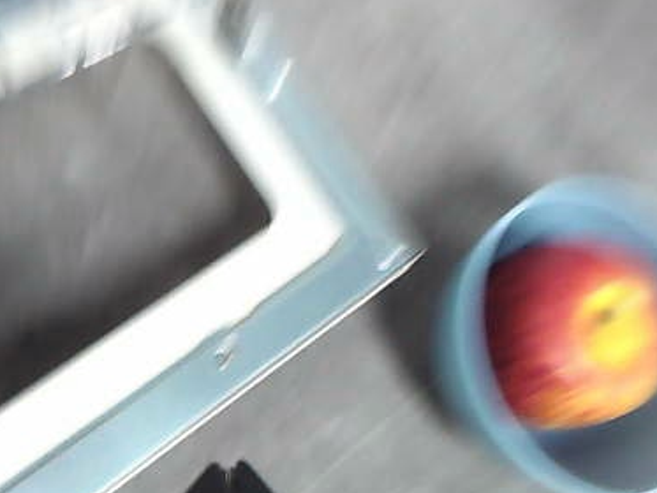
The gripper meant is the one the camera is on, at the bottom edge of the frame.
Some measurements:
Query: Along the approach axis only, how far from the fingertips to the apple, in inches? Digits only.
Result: 6.8
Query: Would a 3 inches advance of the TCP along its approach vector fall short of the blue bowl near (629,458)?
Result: Yes.
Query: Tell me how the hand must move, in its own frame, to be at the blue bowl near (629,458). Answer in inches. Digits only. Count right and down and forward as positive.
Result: 6.2, 4.1, 6.8
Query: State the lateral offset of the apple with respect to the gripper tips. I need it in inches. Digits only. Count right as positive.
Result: 5.2
